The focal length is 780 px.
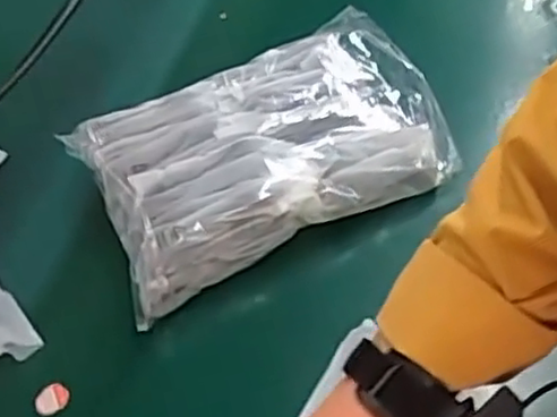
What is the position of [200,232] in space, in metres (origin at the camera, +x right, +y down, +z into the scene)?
(-0.061, 0.019, 0.635)

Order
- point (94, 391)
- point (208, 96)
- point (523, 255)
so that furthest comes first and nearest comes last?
1. point (208, 96)
2. point (94, 391)
3. point (523, 255)

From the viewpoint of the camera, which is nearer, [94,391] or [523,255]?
[523,255]

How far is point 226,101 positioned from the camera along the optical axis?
2.366 feet

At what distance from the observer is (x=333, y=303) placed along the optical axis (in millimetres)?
717

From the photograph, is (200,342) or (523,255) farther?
(200,342)

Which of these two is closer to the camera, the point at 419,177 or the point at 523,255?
the point at 523,255

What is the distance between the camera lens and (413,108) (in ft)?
2.330

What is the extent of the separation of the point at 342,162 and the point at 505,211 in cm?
28.1

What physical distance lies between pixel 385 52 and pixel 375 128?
8.2 cm

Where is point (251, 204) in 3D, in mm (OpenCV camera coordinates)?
(-21, -4, 642)

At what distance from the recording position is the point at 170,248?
63.3 cm

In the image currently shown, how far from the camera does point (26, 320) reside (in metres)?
0.665

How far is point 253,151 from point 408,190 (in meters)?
0.144

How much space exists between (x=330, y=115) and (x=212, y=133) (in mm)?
107

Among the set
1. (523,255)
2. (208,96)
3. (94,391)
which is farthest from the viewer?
(208,96)

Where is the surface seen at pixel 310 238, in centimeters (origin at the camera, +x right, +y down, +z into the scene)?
(2.9, 2.6, 69.3)

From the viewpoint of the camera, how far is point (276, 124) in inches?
27.41

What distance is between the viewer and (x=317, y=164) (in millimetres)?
664

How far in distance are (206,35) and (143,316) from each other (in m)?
0.545

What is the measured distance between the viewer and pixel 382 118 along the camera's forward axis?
2.297 feet

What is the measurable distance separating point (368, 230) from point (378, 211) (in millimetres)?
20

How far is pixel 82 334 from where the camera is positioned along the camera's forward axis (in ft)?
2.198
